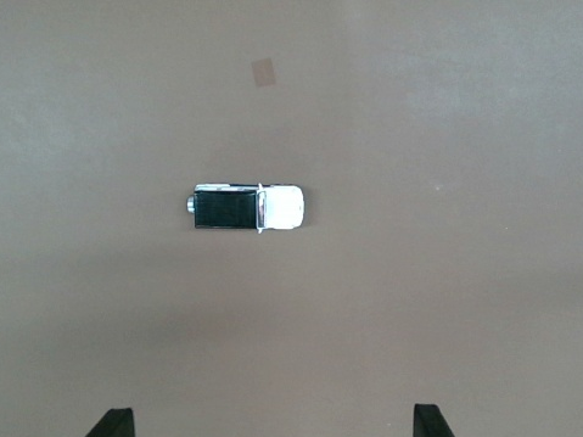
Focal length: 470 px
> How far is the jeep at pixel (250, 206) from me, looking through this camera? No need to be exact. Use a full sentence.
The camera sees the jeep at pixel (250, 206) at a depth of 539 mm.
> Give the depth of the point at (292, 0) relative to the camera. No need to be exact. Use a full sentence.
Along the camera's viewing axis, the point at (292, 0) is 545 mm out.
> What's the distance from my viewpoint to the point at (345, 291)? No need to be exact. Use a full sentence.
From the lens, the point at (345, 291) is about 590 mm away.
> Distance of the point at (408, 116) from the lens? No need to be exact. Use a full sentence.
The point at (408, 116) appears at a camera distance of 556 mm.
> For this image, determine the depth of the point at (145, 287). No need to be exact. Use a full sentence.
Looking through the camera, the point at (145, 287) is about 603 mm away.
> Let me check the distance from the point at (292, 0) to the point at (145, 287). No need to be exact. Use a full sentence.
The direct distance between the point at (292, 0) and the point at (145, 287) works out to 389 mm.
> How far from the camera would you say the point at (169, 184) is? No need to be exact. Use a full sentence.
Looking through the camera, the point at (169, 184) is about 584 mm away.
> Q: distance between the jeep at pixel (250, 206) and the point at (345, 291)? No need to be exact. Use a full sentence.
The actual distance between the jeep at pixel (250, 206) and the point at (345, 291) is close to 163 mm.
